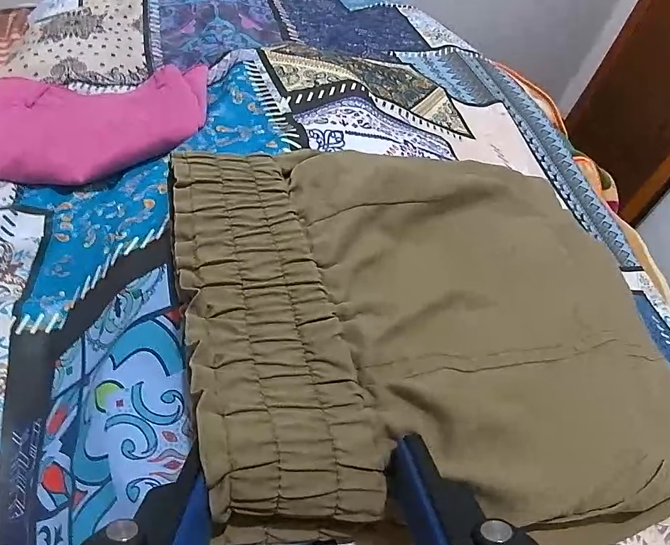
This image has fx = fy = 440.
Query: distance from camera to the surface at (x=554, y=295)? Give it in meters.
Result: 0.190 m
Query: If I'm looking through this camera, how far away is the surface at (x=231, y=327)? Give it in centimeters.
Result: 13.2 cm
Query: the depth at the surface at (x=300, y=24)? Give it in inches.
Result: 23.8 in
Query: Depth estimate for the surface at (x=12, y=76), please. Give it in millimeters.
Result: 396 mm
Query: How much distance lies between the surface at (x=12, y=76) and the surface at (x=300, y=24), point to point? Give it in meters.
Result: 0.421 m
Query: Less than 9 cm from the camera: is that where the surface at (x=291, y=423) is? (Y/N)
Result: N
